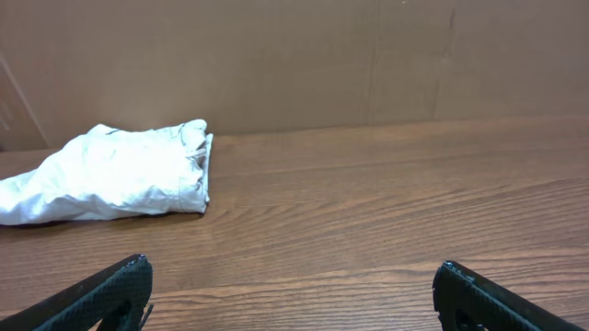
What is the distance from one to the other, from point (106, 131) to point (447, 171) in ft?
1.99

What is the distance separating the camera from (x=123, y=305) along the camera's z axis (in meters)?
0.08

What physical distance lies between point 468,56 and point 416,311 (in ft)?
1.74

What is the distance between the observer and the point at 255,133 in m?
0.62

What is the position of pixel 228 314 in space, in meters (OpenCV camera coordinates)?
(-0.060, 0.134, 0.267)

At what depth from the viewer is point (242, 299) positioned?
0.28 m

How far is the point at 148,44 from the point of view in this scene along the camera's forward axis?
52.3 centimetres

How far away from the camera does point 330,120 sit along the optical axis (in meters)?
0.63

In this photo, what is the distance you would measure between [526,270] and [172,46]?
59.9cm

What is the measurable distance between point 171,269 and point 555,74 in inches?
31.89

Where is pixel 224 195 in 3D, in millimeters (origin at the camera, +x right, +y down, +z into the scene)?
(-102, 42, 430)

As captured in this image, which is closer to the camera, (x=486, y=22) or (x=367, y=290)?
(x=367, y=290)

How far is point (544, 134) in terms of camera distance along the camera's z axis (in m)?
0.57

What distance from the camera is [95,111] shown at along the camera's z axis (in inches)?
22.63

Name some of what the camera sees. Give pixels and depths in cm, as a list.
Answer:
- brown cardboard wall (322,55): 56.0 cm

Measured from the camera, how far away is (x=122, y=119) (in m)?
0.59

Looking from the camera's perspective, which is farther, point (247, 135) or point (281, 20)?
point (247, 135)

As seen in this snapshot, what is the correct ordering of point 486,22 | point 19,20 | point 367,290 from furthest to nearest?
point 486,22 > point 19,20 > point 367,290
